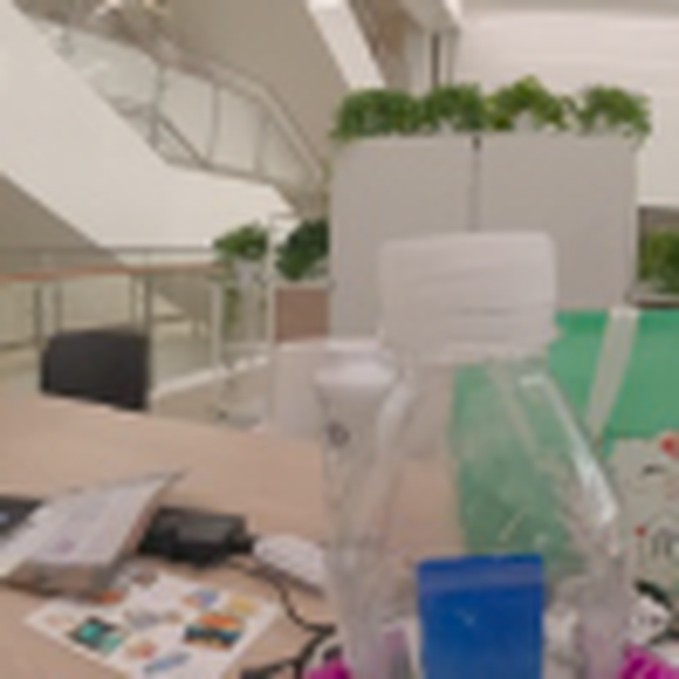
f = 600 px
Between the point at (668, 37) and the point at (126, 99), the one more in the foreground is the point at (126, 99).
Going straight from the point at (161, 154) to the point at (668, 37) covers 544 cm.
Seen from the camera, the point at (161, 154) lies at a depth of 495 cm.
The distance of the point at (147, 634) from the point at (634, 510) is about 44 cm.
The camera sees the point at (572, 58) at a depth of 590 cm.
The z-distance from the camera to the point at (147, 634) is 45 cm.
Along the camera's viewing axis, the point at (634, 510) is 45 cm out.
In camera coordinates, the point at (380, 209) has a depth of 318 cm.
